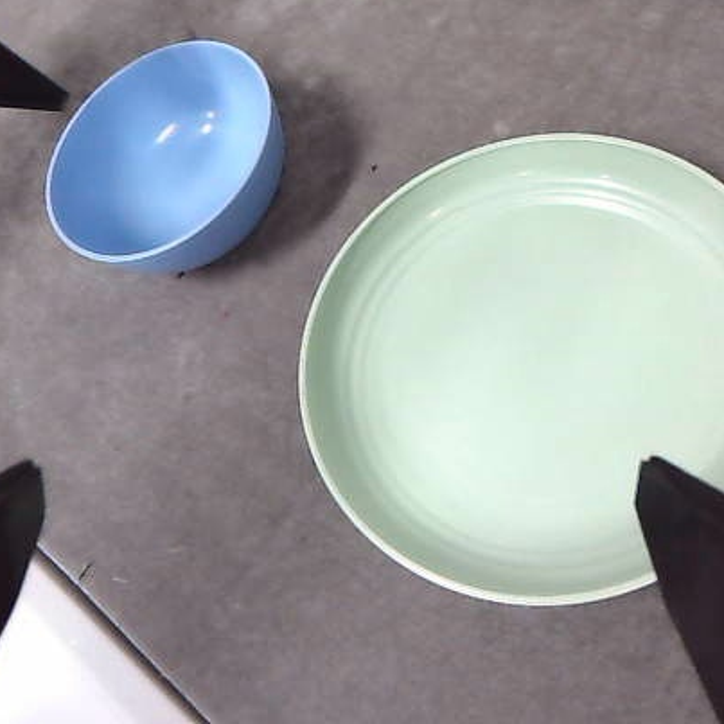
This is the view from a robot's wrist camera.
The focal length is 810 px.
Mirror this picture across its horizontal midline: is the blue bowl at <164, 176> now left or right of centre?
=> left
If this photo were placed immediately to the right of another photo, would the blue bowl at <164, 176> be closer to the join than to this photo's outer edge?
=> yes
